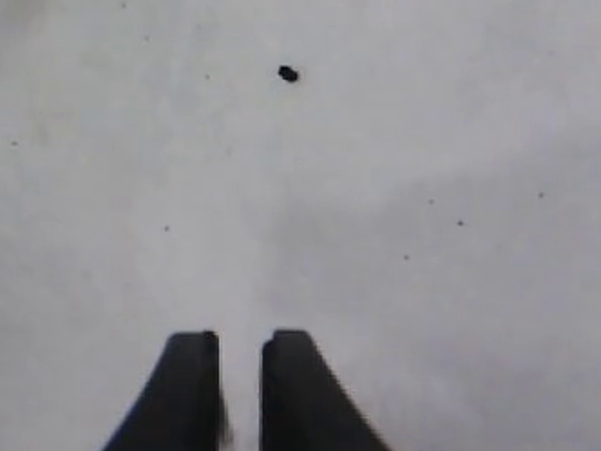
Q1. What depth would a depth sensor at the camera report for the spot at pixel [143, 189], in millimetres? A rough figure will do. Leave out the unit.
A1. 186

Q2. What distance separates the spot at pixel [230, 431] from the spot at pixel [581, 40], in millimetres? A rough figure will do. Leave out the unit.
A2. 105

Q3. What is the depth value of the spot at pixel [230, 431], in millimetres? A rough figure will do. Leave out the unit.
A3. 189

Q4. Estimate, in the real 3D scene, the distance from the spot at pixel [230, 346] to the spot at pixel [200, 294]. Report lengths in millimetres. A rough figure will do. Leave out the unit.
A4. 12

Q5. Please determine how far apart the spot at pixel [268, 180] and the spot at pixel [337, 120] are. Report lengths in millimetres. A rough figure will do. Leave out the unit.
A5. 19

